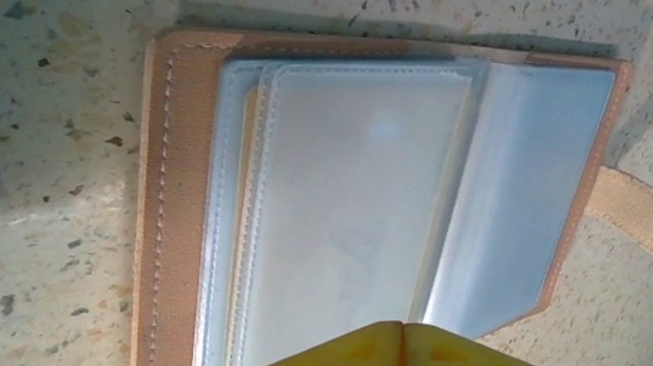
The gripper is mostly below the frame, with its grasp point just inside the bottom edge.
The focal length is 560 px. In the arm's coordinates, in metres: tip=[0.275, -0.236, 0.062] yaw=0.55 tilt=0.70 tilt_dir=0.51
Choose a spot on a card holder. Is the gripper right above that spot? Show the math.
Card holder: at (367, 220)
Where the gripper would land: (285, 239)
Error right in the image ≈ 0.021 m
Error up in the image ≈ -0.004 m
Image right, in the arm's axes = (cos(yaw), sin(yaw)) = (cos(0.55), sin(0.55)) = (0.853, 0.523)
Image up, in the arm's axes = (-sin(yaw), cos(yaw)) = (-0.523, 0.853)
Move = error right * image right + error up * image up = 0.021 * (0.853, 0.523) + (-0.004) * (-0.523, 0.853) = (0.020, 0.008) m
Target = tip + move = (0.275, -0.236) + (0.020, 0.008) = (0.295, -0.228) m
Length of the move = sqrt(0.020^2 + 0.008^2) = 0.022 m
Lined up (within 0.02 m)? 0.022 >= 0.02, so no
